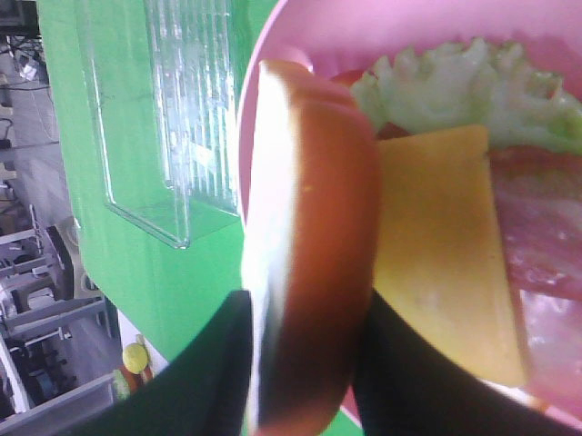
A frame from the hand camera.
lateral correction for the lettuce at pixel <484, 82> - Right
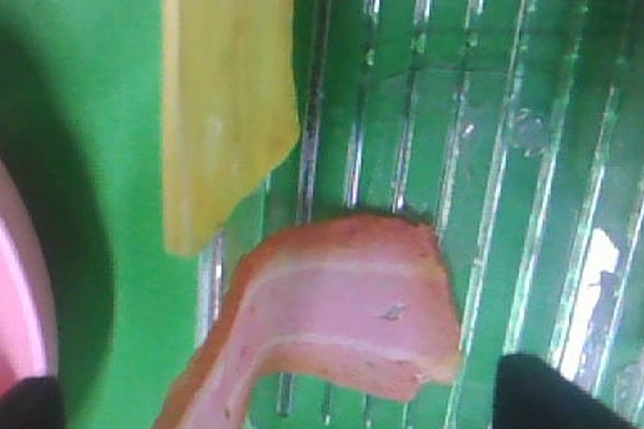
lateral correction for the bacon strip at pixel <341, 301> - Right
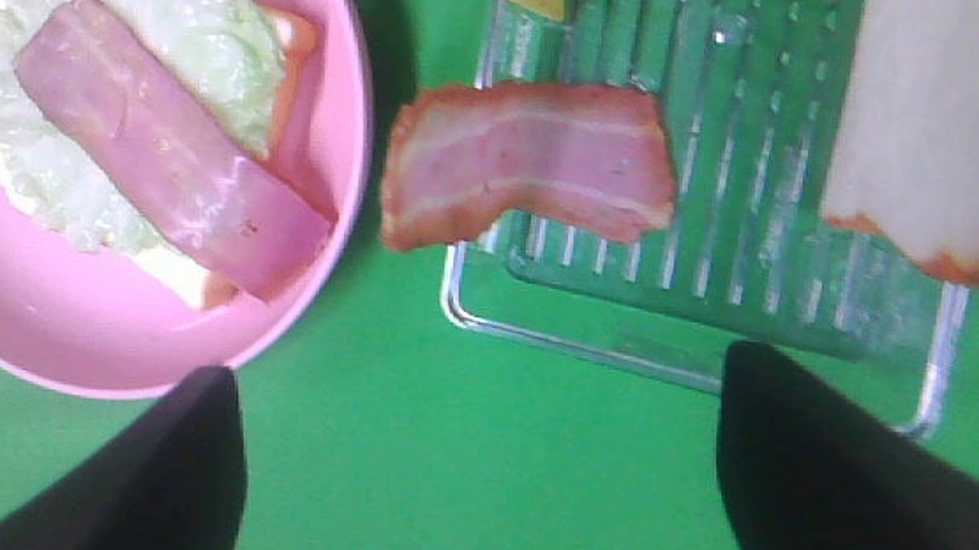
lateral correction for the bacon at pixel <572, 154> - Right
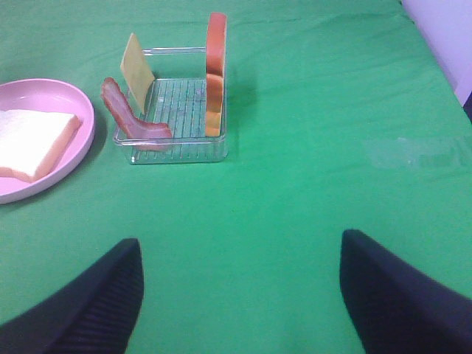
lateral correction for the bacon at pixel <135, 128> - Left
